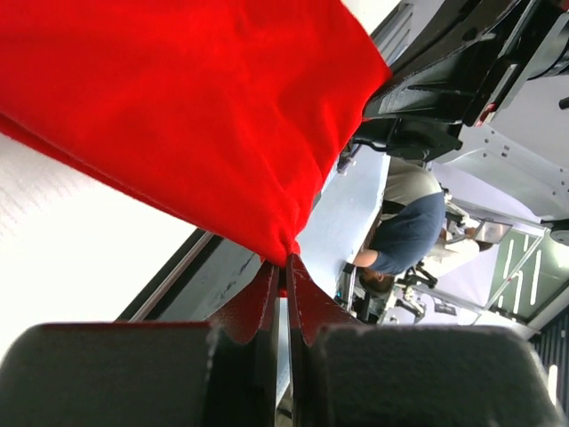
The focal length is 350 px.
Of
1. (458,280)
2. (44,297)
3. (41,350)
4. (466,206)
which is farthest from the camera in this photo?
(458,280)

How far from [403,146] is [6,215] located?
0.416 metres

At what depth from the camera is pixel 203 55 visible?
16.1 centimetres

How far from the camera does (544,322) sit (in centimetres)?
412.0

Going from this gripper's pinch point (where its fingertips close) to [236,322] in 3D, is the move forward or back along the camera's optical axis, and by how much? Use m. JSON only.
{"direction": "back", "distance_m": 0.073}

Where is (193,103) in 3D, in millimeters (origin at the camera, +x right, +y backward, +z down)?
(-41, -153, -51)

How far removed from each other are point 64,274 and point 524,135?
0.753 meters

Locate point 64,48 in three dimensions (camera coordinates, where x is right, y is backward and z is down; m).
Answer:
(-0.080, -0.124, -0.061)

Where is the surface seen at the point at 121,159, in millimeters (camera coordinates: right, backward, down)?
(-63, -131, -22)

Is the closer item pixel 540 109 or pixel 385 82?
pixel 385 82

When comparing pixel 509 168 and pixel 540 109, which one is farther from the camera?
pixel 540 109

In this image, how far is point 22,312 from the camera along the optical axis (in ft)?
0.563

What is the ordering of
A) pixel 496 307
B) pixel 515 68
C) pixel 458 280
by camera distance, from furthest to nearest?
pixel 496 307 > pixel 458 280 > pixel 515 68

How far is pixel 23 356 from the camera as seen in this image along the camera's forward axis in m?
0.032

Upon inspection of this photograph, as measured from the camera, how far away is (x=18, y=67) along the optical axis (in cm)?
11.7

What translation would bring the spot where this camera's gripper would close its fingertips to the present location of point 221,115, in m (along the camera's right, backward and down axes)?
(-0.028, -0.009, -0.064)

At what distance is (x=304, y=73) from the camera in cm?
19.8

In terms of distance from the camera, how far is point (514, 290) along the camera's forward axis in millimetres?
4146

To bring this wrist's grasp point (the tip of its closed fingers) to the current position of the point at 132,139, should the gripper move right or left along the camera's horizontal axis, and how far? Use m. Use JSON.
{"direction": "left", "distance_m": 0.058}

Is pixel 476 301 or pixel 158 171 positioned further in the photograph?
pixel 476 301

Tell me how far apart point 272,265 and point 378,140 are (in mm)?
397

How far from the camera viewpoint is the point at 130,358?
32mm

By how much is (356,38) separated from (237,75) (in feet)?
0.282

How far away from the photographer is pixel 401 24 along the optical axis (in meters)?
0.606

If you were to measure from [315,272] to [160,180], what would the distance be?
0.531m

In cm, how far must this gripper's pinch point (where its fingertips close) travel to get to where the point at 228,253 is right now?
19.2
